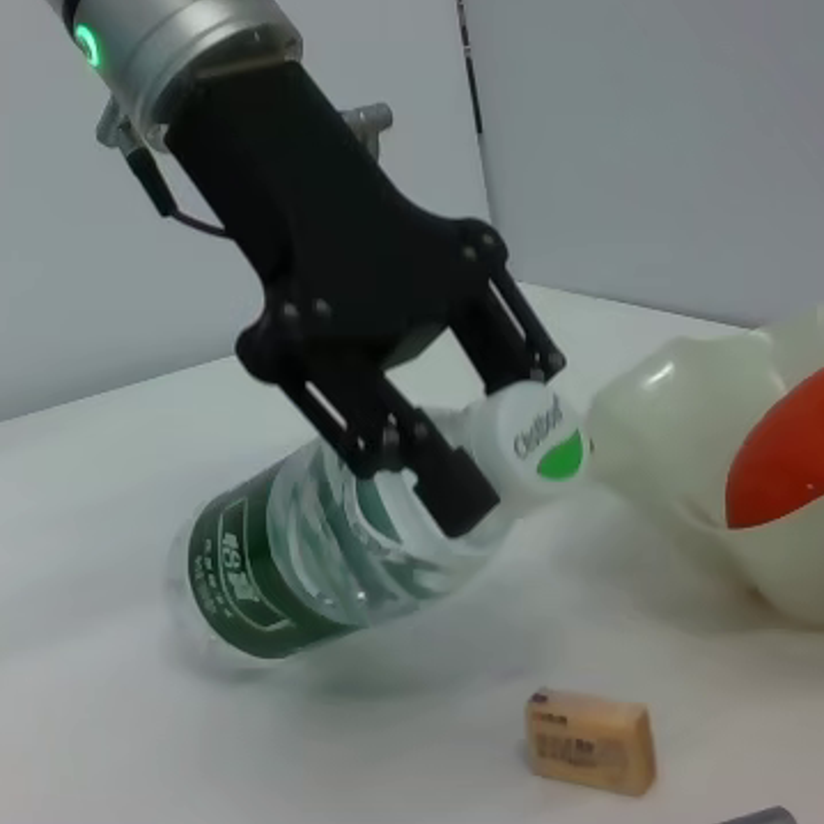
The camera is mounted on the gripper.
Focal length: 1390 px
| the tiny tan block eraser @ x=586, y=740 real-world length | 33 mm |
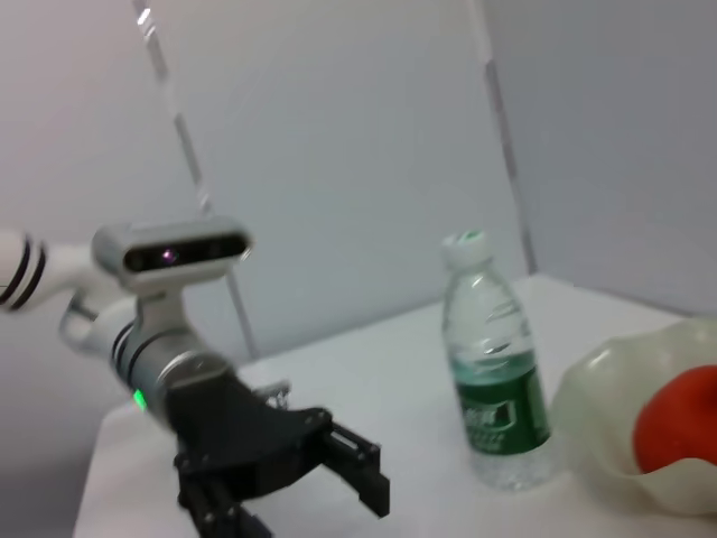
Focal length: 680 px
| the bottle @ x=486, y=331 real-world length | 181 mm |
